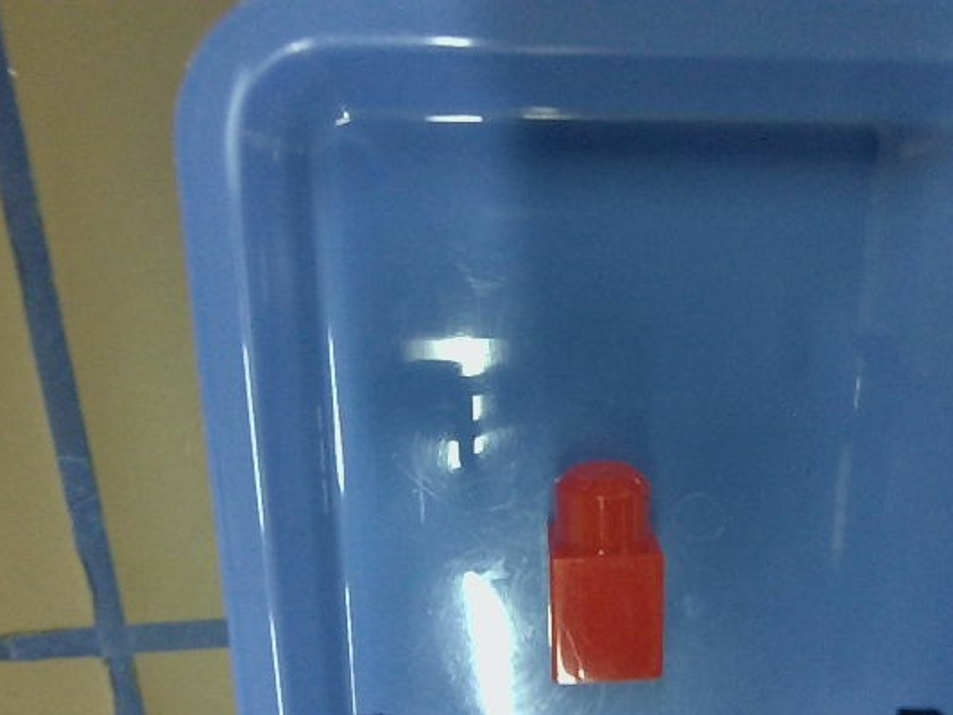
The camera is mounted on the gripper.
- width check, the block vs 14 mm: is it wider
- yep
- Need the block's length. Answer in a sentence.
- My estimate is 62 mm.
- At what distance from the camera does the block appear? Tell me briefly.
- Approximately 226 mm.
